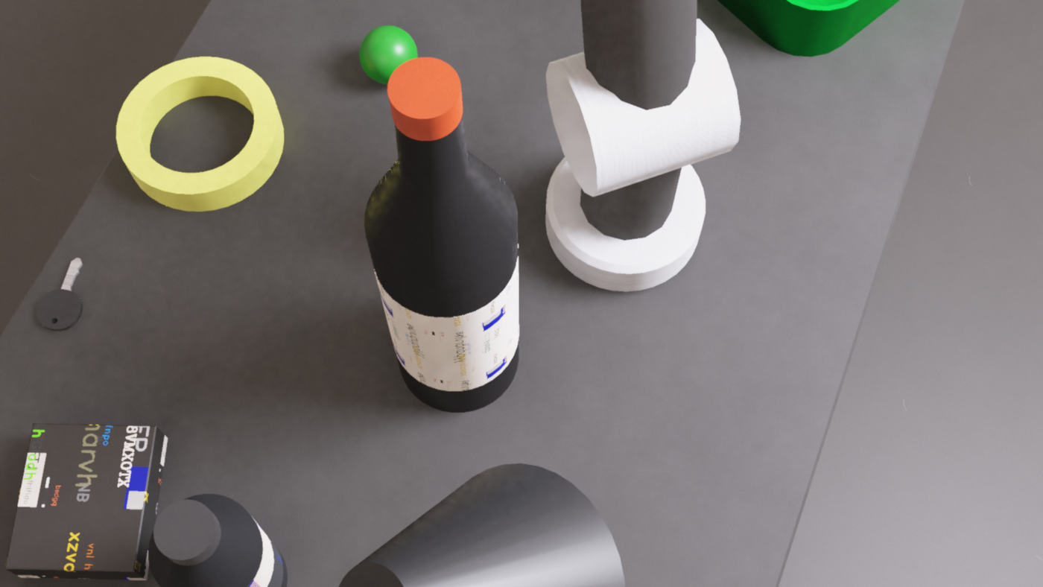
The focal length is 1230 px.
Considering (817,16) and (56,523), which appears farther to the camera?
(817,16)

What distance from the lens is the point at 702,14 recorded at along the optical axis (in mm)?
886

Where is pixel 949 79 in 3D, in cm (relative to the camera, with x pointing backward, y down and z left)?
(-160.0, -27.8, -55.6)

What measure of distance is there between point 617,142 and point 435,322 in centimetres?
13.5

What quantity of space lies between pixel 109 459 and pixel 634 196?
0.344 m

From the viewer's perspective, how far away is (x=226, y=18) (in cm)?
88.5

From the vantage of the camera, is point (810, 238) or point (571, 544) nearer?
point (571, 544)

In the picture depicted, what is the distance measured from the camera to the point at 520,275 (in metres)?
0.801

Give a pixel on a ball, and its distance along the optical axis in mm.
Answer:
[386, 52], 828 mm

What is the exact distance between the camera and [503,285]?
627 millimetres

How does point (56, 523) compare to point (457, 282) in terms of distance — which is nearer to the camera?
point (457, 282)

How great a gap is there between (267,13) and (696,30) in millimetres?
376

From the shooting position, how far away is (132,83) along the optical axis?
1.598m

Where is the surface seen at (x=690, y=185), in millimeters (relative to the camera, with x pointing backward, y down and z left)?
(-788, -69, -109)

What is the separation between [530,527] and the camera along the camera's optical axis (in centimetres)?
48.7

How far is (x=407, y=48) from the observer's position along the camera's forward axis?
32.83 inches

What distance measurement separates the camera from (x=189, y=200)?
0.807 m

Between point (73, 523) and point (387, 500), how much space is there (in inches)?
7.08
